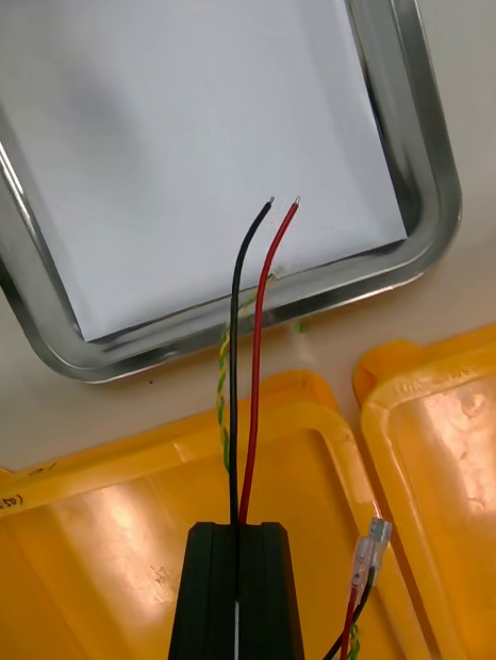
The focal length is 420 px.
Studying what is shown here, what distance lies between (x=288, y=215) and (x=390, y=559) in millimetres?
205

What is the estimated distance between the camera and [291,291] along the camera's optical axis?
0.244 m

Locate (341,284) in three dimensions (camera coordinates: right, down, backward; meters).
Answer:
(0.051, -0.025, -0.233)

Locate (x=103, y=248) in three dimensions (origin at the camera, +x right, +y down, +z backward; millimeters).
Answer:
(-91, -52, -263)

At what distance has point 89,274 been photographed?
10.55 inches

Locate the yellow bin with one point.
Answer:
(111, 503)

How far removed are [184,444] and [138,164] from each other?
165 mm

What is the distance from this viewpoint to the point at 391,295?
0.262 m

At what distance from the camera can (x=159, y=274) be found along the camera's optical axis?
26.5 cm

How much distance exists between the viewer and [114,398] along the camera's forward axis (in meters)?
0.297

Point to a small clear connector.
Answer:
(373, 551)

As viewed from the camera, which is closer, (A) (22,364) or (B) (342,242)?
(B) (342,242)

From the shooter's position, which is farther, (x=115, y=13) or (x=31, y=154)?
(x=31, y=154)

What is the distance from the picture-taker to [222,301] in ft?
0.860

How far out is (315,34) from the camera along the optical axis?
0.221m

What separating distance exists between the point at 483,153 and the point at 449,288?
77 millimetres

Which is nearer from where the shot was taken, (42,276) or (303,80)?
(303,80)

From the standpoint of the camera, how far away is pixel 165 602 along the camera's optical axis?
344 millimetres

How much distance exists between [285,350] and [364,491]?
0.098m

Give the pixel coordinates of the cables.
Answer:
[257, 364]
